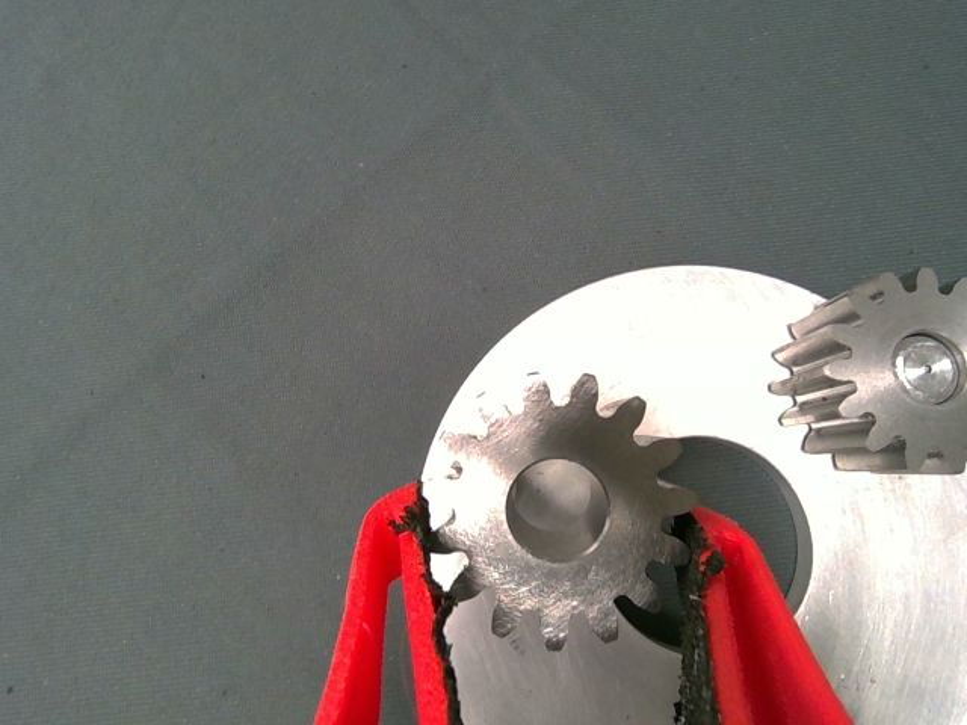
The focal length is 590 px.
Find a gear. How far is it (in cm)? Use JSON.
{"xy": [874, 361], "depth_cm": 11.6}
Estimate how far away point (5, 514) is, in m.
0.14
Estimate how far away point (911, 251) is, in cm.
15.5
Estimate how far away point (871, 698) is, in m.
0.13
